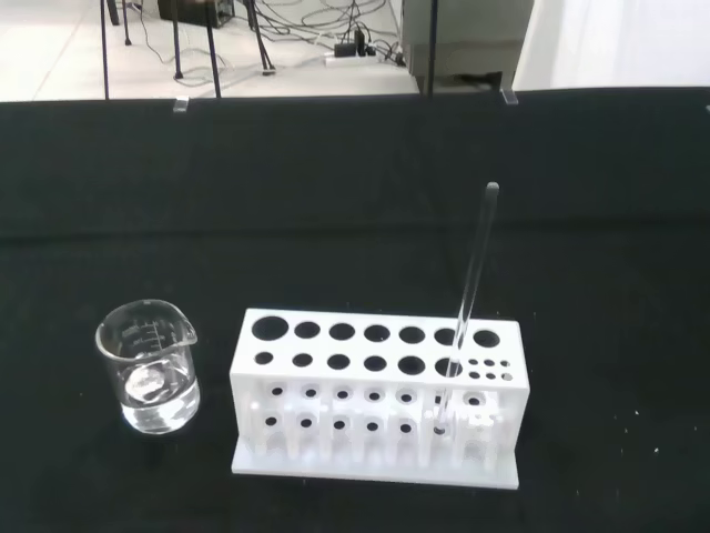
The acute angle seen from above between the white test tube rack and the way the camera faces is 87°.
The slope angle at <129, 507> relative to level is 0°.
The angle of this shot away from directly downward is 49°.
